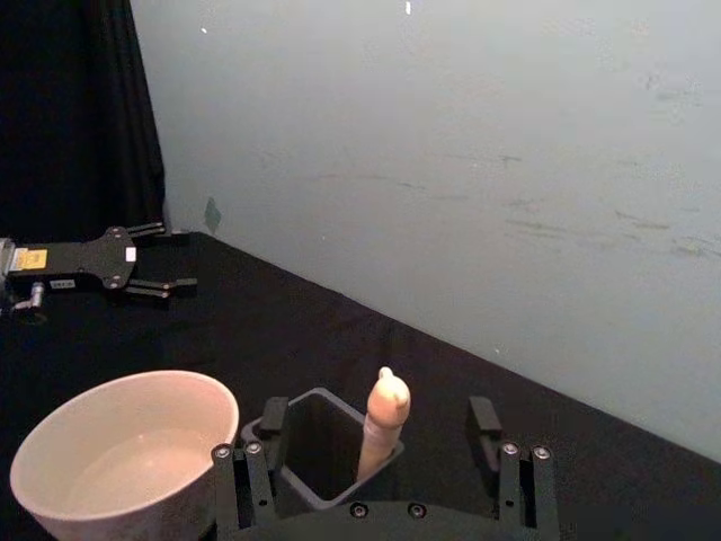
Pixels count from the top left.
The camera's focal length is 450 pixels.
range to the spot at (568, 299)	42 cm
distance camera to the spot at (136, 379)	34 cm
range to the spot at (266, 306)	61 cm
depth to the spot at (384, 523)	10 cm
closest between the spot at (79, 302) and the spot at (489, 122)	the spot at (489, 122)
